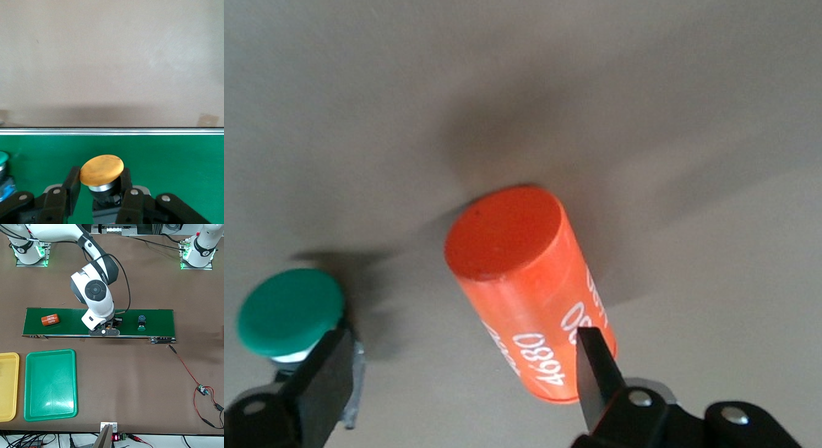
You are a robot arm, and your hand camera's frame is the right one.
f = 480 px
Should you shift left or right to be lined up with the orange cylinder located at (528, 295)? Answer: Right
